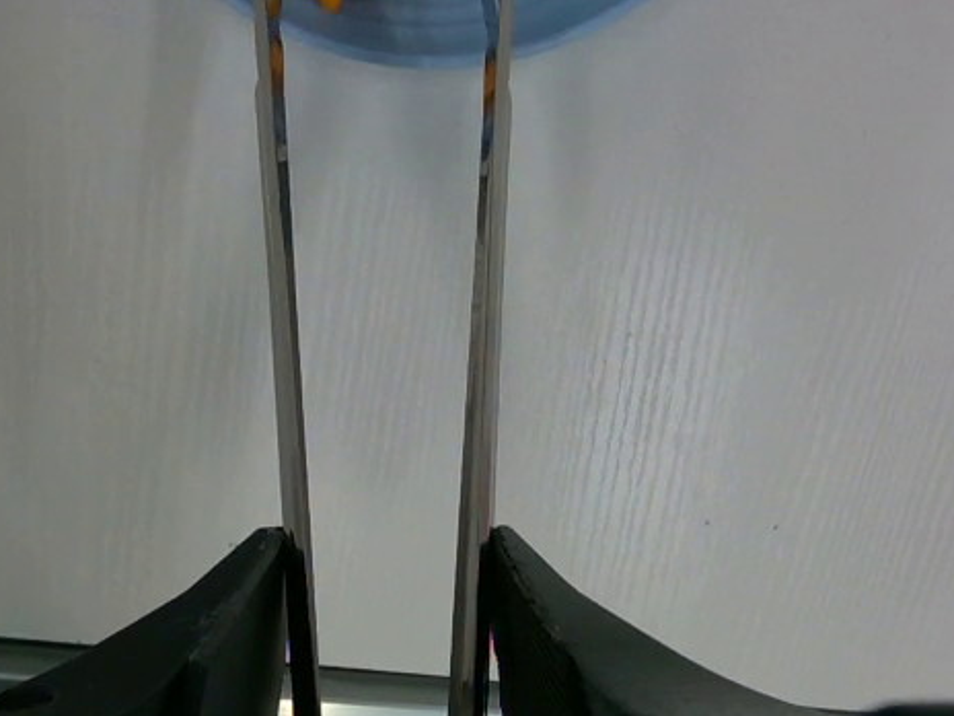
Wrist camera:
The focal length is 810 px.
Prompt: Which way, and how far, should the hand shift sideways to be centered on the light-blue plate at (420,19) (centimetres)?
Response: right 0.9 centimeters

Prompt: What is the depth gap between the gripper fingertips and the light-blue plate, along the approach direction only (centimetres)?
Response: approx. 15.1 centimeters

